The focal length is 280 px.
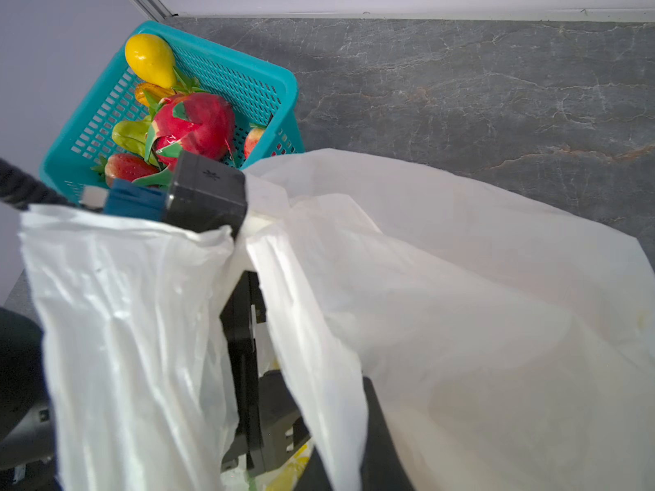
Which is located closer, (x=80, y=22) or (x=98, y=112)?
(x=98, y=112)

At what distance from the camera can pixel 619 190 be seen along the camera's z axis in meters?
0.230

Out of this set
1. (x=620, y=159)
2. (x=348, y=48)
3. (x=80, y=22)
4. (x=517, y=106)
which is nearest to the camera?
(x=620, y=159)

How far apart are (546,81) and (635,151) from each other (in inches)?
4.32

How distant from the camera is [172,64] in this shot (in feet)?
1.361

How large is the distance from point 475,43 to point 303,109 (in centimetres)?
23.9

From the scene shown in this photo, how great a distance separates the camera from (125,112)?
463 mm

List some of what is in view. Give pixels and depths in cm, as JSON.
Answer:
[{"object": "grey marble-patterned tabletop", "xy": [507, 85], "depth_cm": 29.4}, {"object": "teal plastic lattice basket", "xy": [248, 85], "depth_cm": 34.3}]

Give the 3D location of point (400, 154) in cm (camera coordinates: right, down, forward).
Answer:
(9.1, -10.5, 32.6)

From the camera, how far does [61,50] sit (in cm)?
56.7

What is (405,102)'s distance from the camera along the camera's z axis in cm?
34.0

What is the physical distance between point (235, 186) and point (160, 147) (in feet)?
1.142

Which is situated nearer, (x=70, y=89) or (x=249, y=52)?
(x=249, y=52)

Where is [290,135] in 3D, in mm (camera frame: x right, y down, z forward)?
(-40, -117, 312)

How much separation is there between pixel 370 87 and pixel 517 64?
177 mm

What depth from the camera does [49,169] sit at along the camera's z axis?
423 mm

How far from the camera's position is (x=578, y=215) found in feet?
0.780

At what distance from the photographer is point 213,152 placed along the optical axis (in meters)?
0.392
